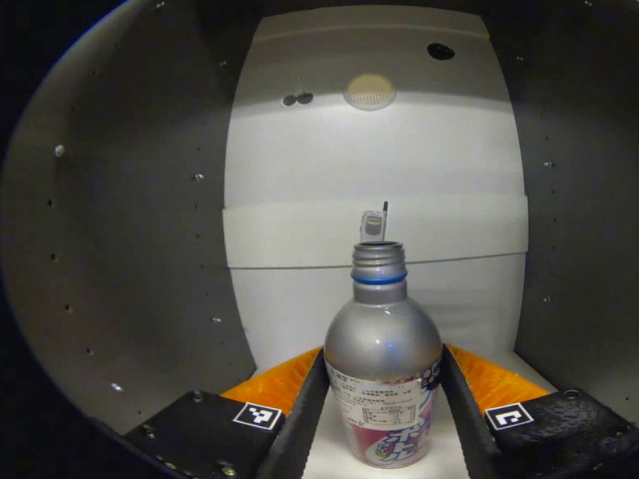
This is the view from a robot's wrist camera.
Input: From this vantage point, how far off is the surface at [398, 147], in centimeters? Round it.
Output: About 24 cm from the camera.
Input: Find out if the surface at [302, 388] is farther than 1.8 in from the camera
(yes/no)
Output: yes
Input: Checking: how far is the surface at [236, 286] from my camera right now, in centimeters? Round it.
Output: The depth is 28 cm.
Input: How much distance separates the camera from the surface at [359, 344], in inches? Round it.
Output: About 4 in.
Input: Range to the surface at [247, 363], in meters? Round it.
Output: It's about 0.27 m away.
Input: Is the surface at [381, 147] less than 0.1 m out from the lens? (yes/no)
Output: no
